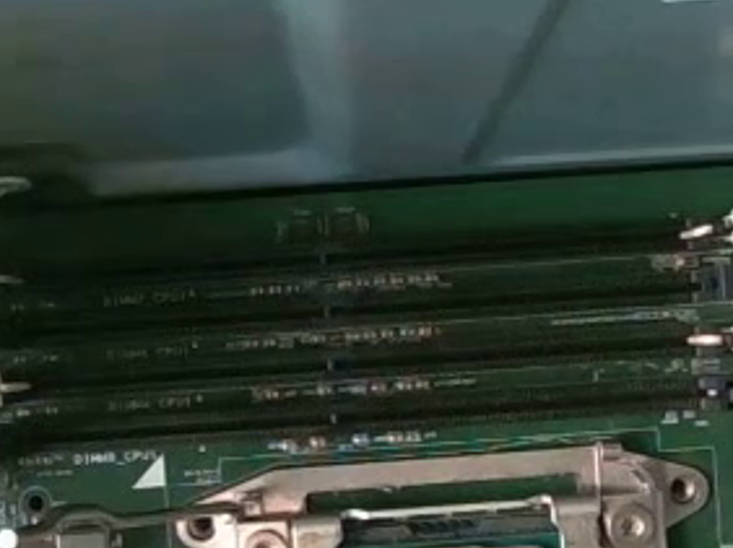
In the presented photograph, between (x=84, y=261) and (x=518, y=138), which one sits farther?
(x=84, y=261)

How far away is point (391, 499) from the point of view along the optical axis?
0.20m

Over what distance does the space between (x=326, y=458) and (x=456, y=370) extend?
0.100 ft

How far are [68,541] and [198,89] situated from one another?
0.10 meters

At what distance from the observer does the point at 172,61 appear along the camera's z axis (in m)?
0.13

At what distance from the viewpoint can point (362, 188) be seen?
0.20 meters

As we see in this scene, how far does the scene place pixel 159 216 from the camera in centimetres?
20.2

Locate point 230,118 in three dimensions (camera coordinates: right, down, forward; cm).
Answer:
(-2.1, -2.4, 15.9)

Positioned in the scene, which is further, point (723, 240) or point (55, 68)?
point (723, 240)

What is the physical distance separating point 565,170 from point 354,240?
4.3 centimetres

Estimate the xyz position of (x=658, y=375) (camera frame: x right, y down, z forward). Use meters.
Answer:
(0.056, 0.020, 0.197)

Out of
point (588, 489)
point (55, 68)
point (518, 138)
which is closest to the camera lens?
point (55, 68)

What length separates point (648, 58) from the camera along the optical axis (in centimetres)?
12.6

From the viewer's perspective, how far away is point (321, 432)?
0.20 metres

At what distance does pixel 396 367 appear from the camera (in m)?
0.20

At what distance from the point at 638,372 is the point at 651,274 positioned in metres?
0.02

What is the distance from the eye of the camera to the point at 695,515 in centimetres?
19.8

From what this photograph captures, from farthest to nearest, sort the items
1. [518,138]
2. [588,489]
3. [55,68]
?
[588,489]
[518,138]
[55,68]

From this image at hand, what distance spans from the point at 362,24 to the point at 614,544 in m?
0.12

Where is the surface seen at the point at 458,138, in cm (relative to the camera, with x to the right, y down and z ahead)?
(1.5, -2.2, 16.8)

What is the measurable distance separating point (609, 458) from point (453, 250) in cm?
5.0

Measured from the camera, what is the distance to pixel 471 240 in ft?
0.66

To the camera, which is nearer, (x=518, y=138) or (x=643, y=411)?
(x=518, y=138)
